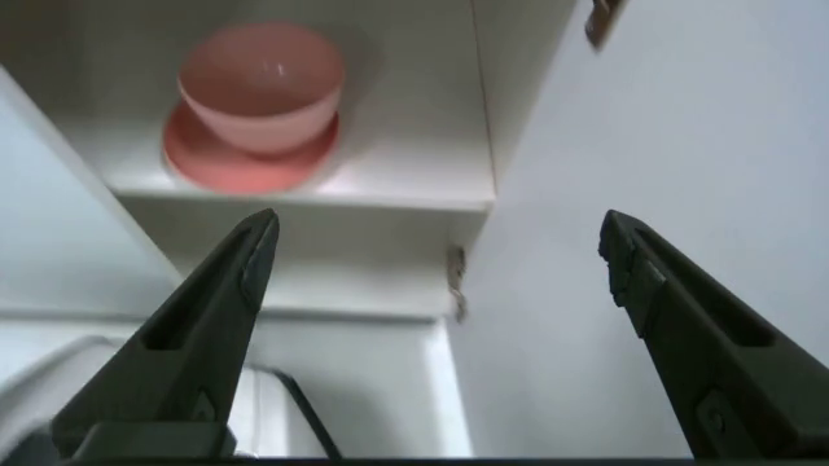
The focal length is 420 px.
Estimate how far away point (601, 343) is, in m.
0.25
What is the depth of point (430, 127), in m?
0.46
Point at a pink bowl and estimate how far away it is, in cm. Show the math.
Position in the image: (263, 75)
Opposite edges: (186, 60), (335, 109)
Apparent span = sqrt((335 - 186)^2 + (109 - 60)^2) = 157 px
Actual span: about 14.5 cm
Depth = focal length * actual span / apparent span = 420 * 14.5 / 157 = 38.8 cm
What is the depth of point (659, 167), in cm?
19.3
